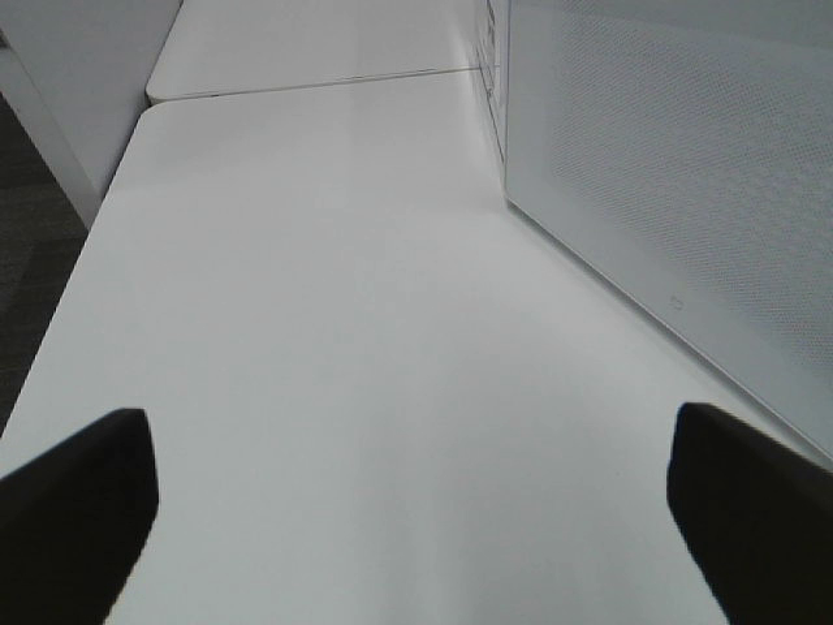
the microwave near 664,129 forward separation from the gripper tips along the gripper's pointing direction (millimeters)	256
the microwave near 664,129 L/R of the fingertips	right
